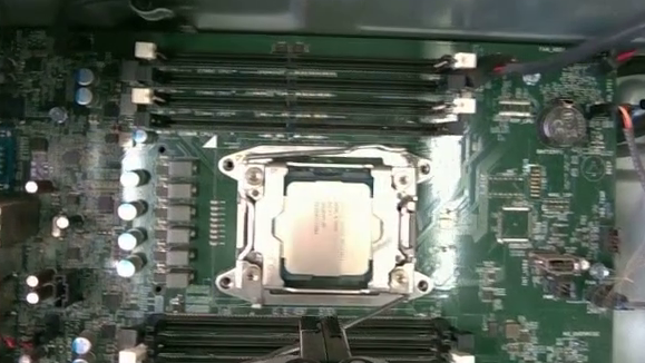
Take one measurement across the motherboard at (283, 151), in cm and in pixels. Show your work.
Actual span ≈ 14.5 cm
Endpoints: (283, 36), (283, 345)
Span in the image = 345 - 36 = 309 px
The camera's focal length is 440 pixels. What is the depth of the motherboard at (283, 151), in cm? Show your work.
Distance from the camera = focal length × actual span / span in the image = 440 × 14.5 / 309 = 20.6 cm
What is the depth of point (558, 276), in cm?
20.7
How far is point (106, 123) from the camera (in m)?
0.21
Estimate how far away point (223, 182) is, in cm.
20.9
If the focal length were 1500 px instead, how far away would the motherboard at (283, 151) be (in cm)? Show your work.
Distance from the camera = focal length × actual span / span in the image = 1500 × 14.5 / 309 = 70.4 cm
